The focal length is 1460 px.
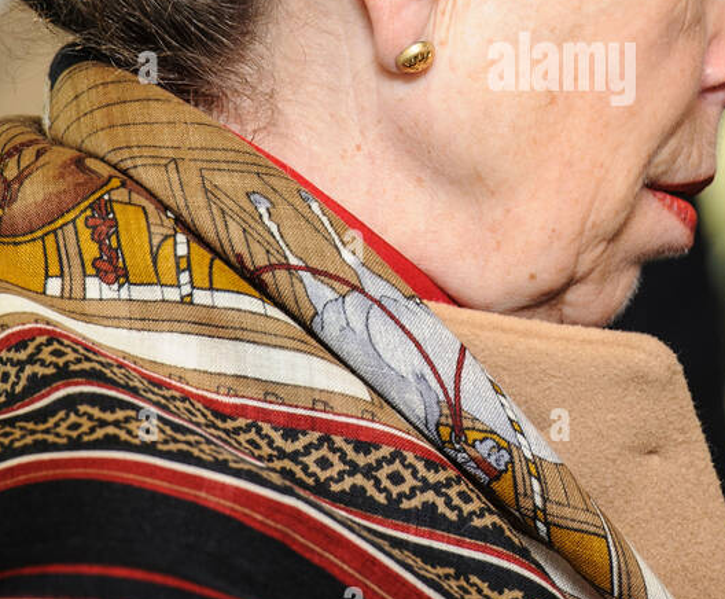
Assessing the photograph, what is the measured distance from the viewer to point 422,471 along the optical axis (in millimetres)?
947

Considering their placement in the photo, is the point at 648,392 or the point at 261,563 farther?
the point at 648,392

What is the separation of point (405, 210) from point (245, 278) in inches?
5.5

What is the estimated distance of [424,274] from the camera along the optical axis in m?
1.08

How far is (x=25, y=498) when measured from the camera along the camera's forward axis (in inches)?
34.7

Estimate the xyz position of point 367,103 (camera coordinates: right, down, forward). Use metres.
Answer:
(0.00, -0.14, 1.04)

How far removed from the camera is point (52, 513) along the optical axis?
870 mm

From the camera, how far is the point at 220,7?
1.04 metres

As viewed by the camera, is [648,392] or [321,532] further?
[648,392]

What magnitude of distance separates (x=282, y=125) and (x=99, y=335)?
211 millimetres

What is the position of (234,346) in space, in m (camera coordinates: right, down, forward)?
(-0.08, 0.03, 0.96)

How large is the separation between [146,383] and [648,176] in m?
0.42

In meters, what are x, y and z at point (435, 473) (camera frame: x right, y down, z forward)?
(0.05, 0.11, 0.95)

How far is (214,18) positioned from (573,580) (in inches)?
18.3

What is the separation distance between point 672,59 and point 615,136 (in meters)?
0.08

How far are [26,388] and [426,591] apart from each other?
0.89ft

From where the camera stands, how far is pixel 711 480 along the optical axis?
3.84 ft

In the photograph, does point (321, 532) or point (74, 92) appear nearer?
point (321, 532)

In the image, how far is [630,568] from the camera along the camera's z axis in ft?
3.24

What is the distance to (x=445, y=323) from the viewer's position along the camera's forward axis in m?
1.04

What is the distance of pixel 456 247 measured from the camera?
107 centimetres
